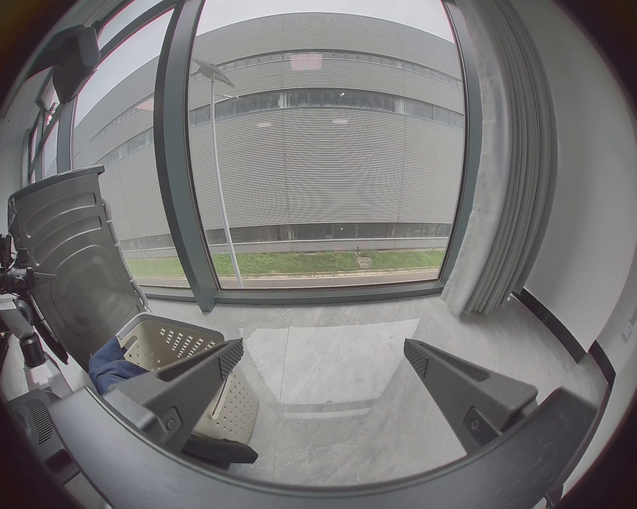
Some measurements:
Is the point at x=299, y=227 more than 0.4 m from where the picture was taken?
yes
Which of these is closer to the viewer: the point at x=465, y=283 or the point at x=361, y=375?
the point at x=361, y=375
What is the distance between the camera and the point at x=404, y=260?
0.97 m
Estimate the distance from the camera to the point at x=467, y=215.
0.76 m
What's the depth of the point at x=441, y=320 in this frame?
0.78 m
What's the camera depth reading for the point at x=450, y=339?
0.66 m
